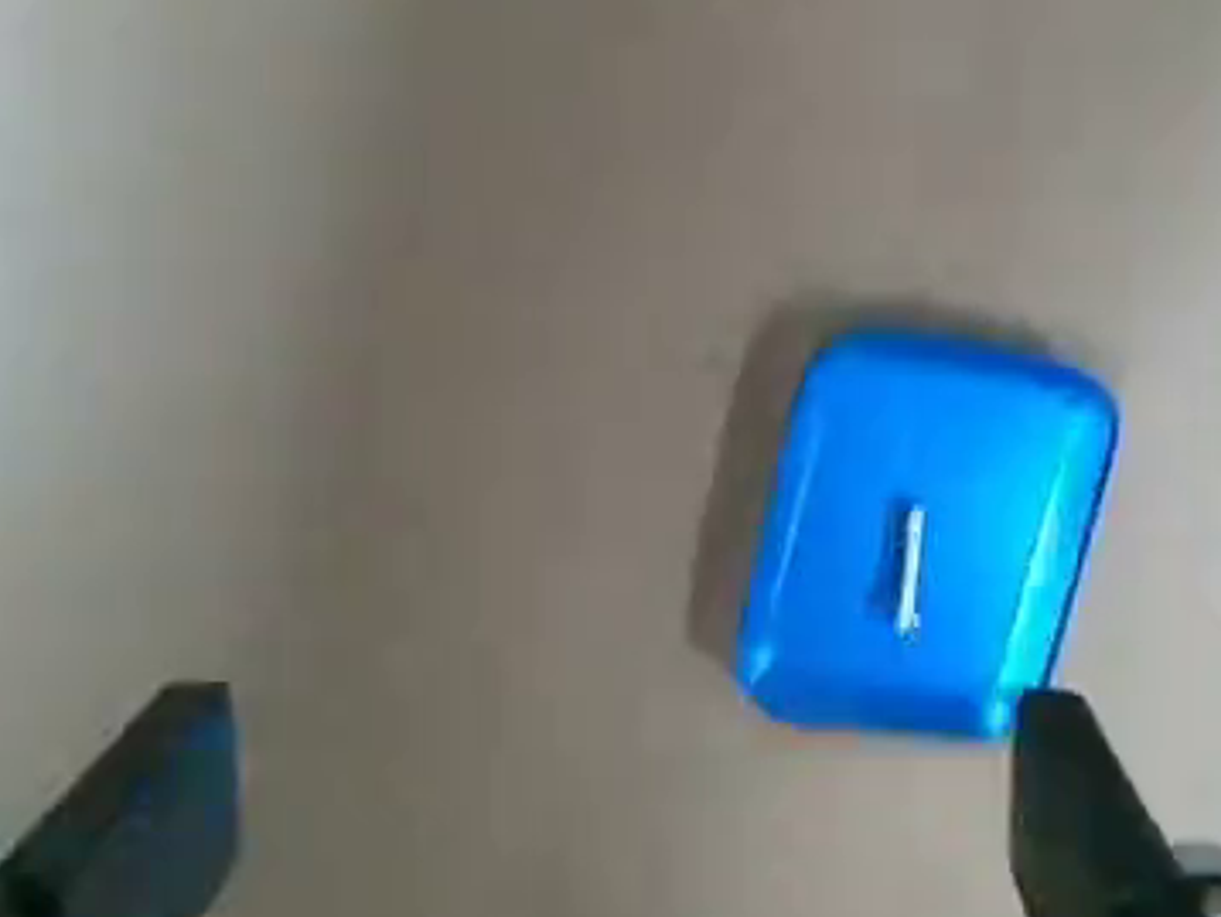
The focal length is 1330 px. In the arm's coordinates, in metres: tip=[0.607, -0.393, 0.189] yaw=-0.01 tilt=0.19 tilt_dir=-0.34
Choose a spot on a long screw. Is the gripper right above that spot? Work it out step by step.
Long screw: at (908, 570)
Going straight down, the gripper lands at: (549, 345)
Offset right in the image ≈ 0.087 m
Offset up in the image ≈ -0.057 m
Image right, in the arm's axes = (cos(yaw), sin(yaw)) = (cos(-0.01), sin(-0.01)) = (1.000, -0.010)
Image up, in the arm's axes = (-sin(yaw), cos(yaw)) = (0.010, 1.000)
Move = offset right * image right + offset up * image up = 0.087 * (1.000, -0.010) + (-0.057) * (0.010, 1.000) = (0.086, -0.058) m
New position = tip + move = (0.607, -0.393) + (0.086, -0.058) = (0.693, -0.451) m
Distance to move = sqrt(0.086^2 + (-0.058)^2) = 0.104 m
Lined up (within 0.02 m)? 0.104 >= 0.02, so no
